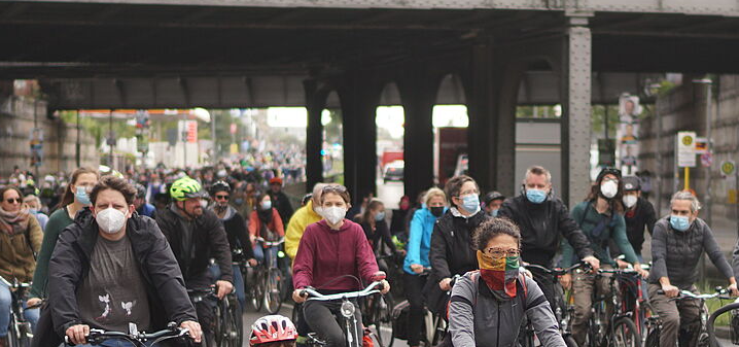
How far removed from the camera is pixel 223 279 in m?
12.6

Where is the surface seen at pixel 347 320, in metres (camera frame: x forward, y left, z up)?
(10.22, 0.14, -0.92)

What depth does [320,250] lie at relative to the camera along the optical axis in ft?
35.3

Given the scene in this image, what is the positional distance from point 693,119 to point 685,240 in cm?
5569

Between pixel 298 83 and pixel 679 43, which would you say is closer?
pixel 679 43

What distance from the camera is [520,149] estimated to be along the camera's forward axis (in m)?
47.3

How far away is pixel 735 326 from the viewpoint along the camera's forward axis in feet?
25.8

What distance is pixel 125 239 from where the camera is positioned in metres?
7.96

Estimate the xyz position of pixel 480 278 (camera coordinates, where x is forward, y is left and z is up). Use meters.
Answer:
(6.83, -0.46, -0.44)

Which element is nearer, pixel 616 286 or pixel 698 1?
pixel 616 286

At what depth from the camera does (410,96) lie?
1615 inches

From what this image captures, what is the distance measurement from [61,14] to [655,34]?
35.4ft

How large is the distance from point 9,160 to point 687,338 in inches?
2650

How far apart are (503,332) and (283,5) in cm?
1948

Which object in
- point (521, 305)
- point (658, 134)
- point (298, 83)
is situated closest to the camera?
point (521, 305)

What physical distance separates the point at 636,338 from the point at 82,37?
22.9m

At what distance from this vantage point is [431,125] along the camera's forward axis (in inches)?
1616

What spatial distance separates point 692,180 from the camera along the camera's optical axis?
66.1 metres

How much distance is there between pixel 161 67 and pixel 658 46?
58.4 feet

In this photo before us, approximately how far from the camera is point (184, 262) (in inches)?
493

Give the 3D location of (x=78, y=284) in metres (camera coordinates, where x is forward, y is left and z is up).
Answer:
(7.89, 1.38, -0.53)

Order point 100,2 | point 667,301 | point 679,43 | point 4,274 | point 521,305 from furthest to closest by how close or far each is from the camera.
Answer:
1. point 679,43
2. point 100,2
3. point 4,274
4. point 667,301
5. point 521,305

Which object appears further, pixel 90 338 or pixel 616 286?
pixel 616 286
